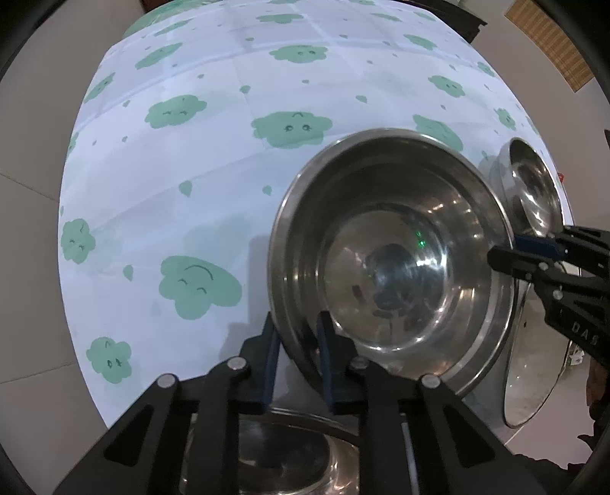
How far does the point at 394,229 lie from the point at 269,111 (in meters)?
0.149

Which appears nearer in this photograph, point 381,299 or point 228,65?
point 381,299

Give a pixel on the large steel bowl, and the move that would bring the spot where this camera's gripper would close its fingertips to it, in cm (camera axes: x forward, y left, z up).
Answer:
(393,259), offset (3.5, -7.2, 3.5)

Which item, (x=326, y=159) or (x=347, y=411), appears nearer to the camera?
(x=347, y=411)

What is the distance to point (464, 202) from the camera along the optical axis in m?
0.142

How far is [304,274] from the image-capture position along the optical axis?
0.140 meters

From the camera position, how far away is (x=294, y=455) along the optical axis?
0.144m

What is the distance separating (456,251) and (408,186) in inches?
2.64

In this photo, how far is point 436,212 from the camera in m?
0.157

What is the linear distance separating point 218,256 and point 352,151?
0.115 m

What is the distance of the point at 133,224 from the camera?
0.160 metres

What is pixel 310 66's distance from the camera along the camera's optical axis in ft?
0.619

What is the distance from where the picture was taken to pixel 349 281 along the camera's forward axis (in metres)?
0.163

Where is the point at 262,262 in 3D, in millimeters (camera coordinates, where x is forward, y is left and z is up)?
(164, 26, -2)

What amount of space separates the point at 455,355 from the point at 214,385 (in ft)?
0.532

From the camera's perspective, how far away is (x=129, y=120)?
0.561ft

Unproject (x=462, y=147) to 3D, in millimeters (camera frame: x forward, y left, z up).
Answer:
(189, -181, 125)
